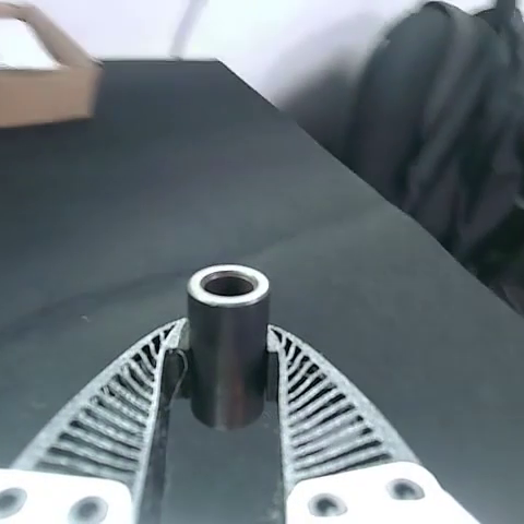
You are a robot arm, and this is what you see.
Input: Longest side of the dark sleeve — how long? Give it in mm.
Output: 41 mm
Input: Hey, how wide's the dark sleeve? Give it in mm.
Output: 19 mm
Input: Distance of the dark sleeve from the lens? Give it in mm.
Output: 117 mm
